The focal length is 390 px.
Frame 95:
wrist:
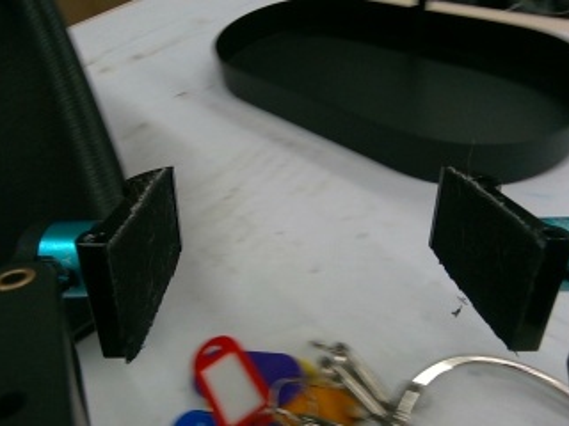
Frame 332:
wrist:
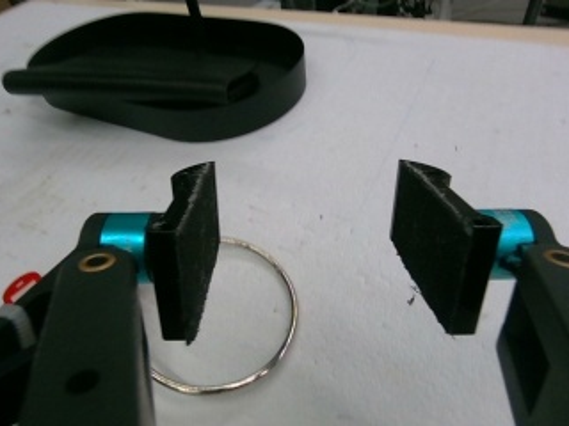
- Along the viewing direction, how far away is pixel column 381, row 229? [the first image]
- roughly 20.6 cm
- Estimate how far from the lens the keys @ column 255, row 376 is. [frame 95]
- roughly 14.8 cm
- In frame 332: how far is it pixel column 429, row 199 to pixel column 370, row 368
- roughly 10.7 cm
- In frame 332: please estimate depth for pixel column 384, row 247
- roughly 21.2 cm
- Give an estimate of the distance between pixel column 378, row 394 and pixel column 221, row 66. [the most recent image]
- roughly 32.9 cm
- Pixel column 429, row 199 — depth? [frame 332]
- roughly 9.1 cm
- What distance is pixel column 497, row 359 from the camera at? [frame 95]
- roughly 15.3 cm
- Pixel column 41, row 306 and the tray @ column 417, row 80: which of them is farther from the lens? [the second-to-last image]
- the tray @ column 417, row 80
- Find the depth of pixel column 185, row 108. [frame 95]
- roughly 32.2 cm
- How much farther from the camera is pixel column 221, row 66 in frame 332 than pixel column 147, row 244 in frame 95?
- 29.5 cm
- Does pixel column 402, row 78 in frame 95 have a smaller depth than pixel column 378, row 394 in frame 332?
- no
